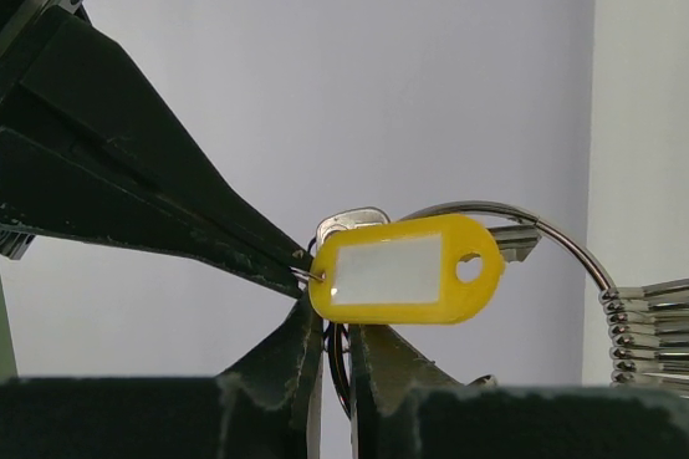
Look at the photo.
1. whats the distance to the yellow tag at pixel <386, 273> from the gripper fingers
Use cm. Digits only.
4.6
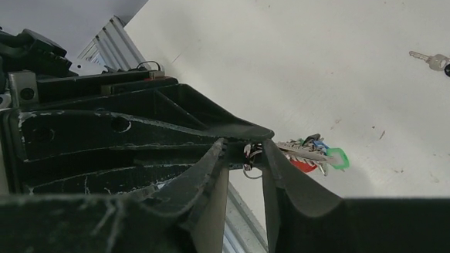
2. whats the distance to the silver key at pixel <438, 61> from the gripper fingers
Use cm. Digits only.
40.6
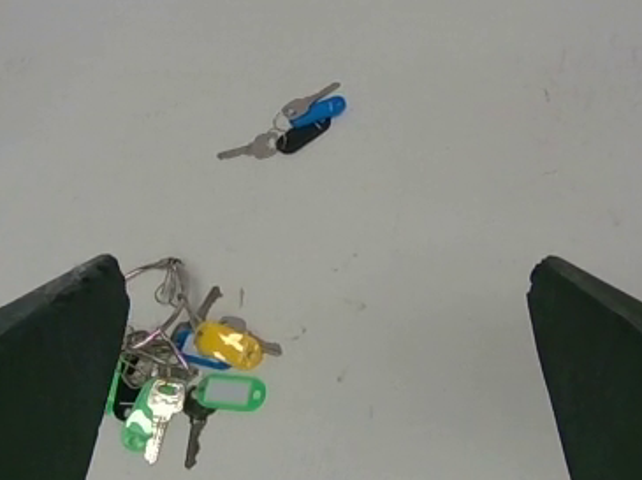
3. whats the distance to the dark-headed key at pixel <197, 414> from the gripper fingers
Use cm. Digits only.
33.2
